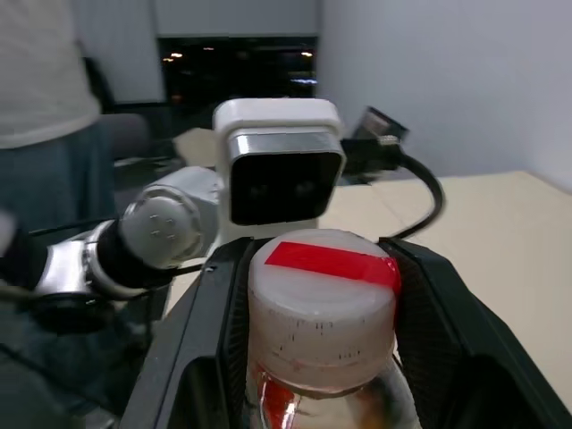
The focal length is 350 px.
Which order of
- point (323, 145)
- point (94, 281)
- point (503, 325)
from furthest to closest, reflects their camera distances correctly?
point (94, 281) → point (323, 145) → point (503, 325)

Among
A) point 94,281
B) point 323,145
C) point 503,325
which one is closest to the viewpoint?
point 503,325

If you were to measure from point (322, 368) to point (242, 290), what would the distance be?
0.025m

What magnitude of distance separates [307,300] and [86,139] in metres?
0.952

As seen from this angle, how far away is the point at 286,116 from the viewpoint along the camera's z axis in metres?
0.122

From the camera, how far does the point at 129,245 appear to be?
0.245 metres

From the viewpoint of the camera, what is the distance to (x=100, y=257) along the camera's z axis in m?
0.262

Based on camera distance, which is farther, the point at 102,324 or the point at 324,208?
the point at 102,324

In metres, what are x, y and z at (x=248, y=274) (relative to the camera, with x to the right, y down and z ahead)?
(-0.008, 0.014, 0.082)

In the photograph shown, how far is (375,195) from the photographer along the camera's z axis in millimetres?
647

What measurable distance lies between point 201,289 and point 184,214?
15.5 centimetres

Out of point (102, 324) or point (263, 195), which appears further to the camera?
point (102, 324)

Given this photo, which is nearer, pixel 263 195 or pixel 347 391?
pixel 347 391

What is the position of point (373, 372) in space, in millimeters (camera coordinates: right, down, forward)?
(21, 37, 81)

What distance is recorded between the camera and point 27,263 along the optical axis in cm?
25.8

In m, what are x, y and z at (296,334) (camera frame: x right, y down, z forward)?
(0.003, 0.026, 0.075)

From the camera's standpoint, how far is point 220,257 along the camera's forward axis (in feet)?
0.270

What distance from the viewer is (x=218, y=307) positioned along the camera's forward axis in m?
0.065

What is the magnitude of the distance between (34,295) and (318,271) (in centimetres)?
26.9

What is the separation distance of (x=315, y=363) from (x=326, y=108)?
88mm

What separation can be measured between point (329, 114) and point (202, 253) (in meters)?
0.145

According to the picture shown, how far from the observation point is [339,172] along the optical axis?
0.129m

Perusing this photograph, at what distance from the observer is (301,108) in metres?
0.126
